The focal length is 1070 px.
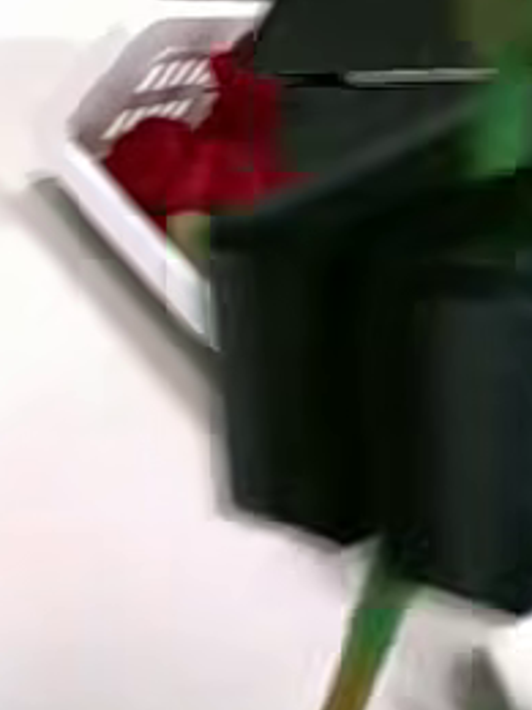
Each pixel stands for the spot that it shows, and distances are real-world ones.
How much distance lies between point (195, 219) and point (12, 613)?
29.9cm

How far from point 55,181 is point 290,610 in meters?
0.30

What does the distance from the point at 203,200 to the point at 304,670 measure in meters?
0.28

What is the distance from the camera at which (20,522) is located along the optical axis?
45.3 centimetres

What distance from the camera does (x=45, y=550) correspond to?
0.45 meters

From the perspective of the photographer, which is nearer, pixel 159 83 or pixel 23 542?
pixel 23 542

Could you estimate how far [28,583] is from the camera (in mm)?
435

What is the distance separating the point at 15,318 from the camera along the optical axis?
1.782 feet

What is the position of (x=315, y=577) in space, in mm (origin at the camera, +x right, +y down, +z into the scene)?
(26, 122, 588)

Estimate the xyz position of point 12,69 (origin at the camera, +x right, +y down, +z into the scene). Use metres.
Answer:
(-0.172, -0.193, 0.715)

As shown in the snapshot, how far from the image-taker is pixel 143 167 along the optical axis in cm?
64.3

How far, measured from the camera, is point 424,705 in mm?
582

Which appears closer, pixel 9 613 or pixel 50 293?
pixel 9 613

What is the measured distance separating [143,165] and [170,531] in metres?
0.23

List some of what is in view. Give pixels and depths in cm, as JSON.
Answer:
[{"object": "red flowers", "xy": [211, 146], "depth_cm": 66.1}]

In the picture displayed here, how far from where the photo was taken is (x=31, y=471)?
1.575 ft

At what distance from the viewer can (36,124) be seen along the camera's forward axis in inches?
24.53
